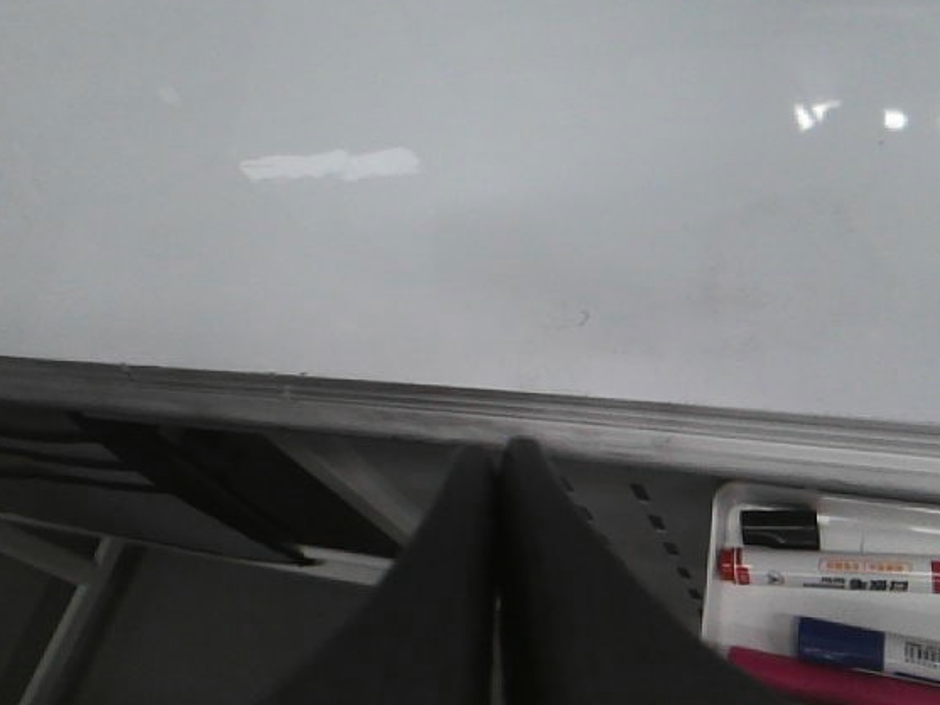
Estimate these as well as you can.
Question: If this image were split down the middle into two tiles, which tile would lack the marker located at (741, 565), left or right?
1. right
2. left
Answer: 2.

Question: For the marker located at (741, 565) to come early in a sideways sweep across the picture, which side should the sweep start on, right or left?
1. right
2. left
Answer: 1.

